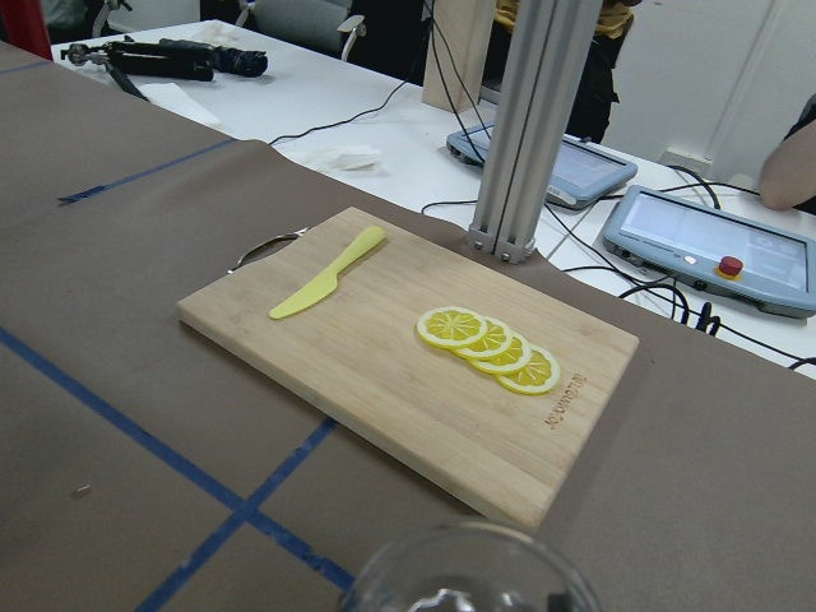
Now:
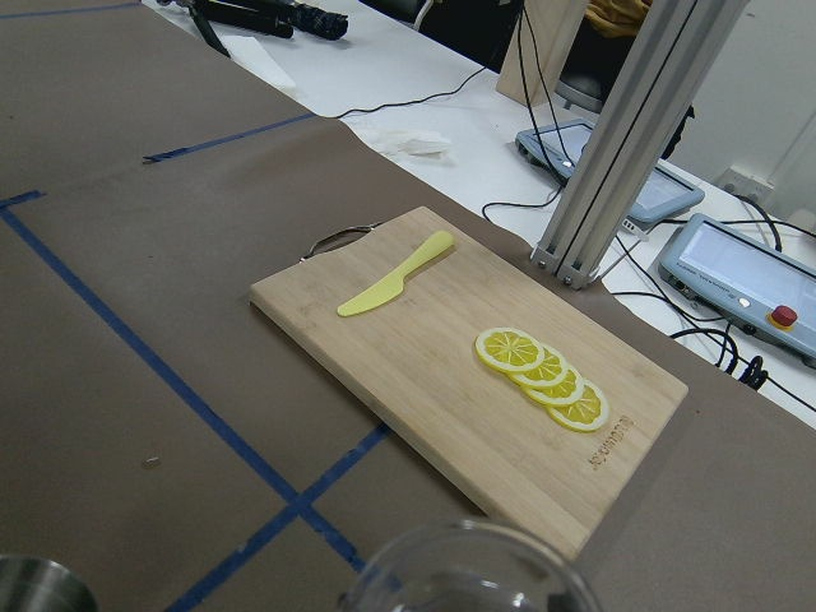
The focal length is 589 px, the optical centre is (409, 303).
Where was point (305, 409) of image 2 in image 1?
[244, 416]
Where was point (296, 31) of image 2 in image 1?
[217, 73]
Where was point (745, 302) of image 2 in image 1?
[691, 260]
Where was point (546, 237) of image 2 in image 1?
[476, 218]
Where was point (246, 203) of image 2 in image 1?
[169, 228]
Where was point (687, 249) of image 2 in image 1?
[628, 219]
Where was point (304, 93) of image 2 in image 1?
[229, 127]
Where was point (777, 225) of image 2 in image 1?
[712, 186]
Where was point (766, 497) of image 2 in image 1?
[732, 432]
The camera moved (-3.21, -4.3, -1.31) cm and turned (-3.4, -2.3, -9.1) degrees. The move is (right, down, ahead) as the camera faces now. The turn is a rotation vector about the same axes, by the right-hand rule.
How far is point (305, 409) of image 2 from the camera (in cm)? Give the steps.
In image 1: (244, 416)
Lens distortion: small
Without the rotation = (244, 416) rotated by (3.4, 2.3, 9.1) degrees = (258, 354)
Shift in y = 354 - 409 = -55 px
Pixels from centre = 354 - 303 = 51 px
Depth = (focal length * move down - pixels from centre * move ahead) / shift = (589 * (-4.3) - 51 * (-1.31)) / (-55) = (-2532.7 - (-66.81)) / (-55) = -2465.89 / (-55) = 44.8 cm
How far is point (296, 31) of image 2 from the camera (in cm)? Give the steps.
In image 1: (217, 73)
Lens distortion: small
Without the rotation = (217, 73) rotated by (3.4, 2.3, 9.1) degrees = (280, 8)
Shift in y = 8 - 31 = -23 px
Pixels from centre = 8 - 303 = -295 px
Depth = (focal length * move down - pixels from centre * move ahead) / shift = (589 * (-4.3) - (-295) * (-1.31)) / (-23) = (-2532.7 - 386.45) / (-23) = -2919.15 / (-23) = 126.9 cm
